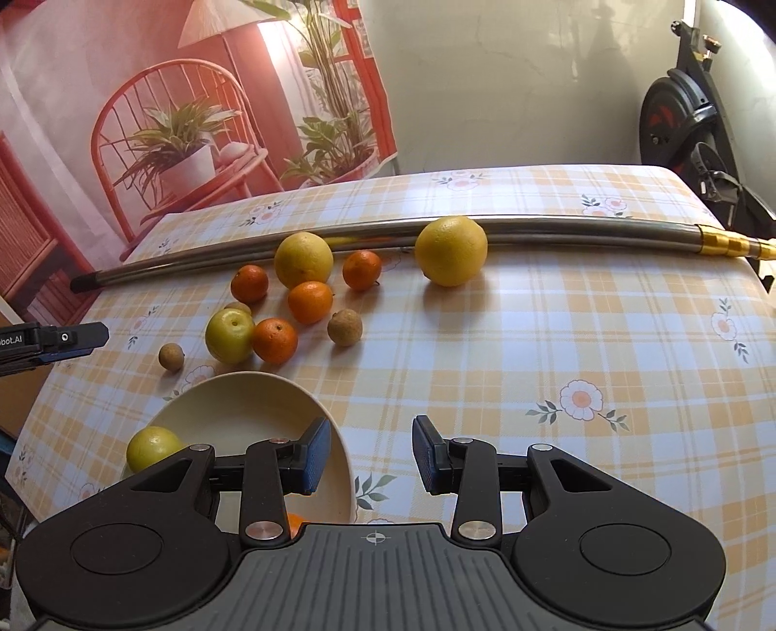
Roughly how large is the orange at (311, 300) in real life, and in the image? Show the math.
True size ≈ 3.8 cm
Endpoints: (291, 311), (331, 291)
Apparent size = sqrt((331 - 291)^2 + (311 - 291)^2) = 45 px
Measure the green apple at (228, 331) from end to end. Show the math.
True size ≈ 4.7 cm
Endpoints: (226, 364), (231, 308)
Apparent size = sqrt((231 - 226)^2 + (364 - 308)^2) = 56 px
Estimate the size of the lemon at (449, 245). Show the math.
True size ≈ 5.5 cm
Endpoints: (436, 220), (469, 280)
Apparent size = sqrt((469 - 436)^2 + (280 - 220)^2) = 68 px
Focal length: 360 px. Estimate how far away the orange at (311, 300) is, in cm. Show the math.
Depth = focal length * true size / apparent size = 360 * 3.8 / 45 = 30.4 cm
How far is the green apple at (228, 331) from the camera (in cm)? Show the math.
Depth = focal length * true size / apparent size = 360 * 4.7 / 56 = 30.2 cm
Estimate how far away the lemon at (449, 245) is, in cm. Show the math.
Depth = focal length * true size / apparent size = 360 * 5.5 / 68 = 29.1 cm
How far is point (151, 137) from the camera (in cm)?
60.1
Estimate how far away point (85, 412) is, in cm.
32.7
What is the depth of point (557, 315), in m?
0.255
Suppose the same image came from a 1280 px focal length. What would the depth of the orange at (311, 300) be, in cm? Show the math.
Depth = focal length * true size / apparent size = 1280 * 3.8 / 45 = 108.1 cm
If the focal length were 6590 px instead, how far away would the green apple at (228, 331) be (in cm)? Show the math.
Depth = focal length * true size / apparent size = 6590 * 4.7 / 56 = 553.1 cm
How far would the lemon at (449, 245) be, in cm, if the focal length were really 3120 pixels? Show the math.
Depth = focal length * true size / apparent size = 3120 * 5.5 / 68 = 252.4 cm
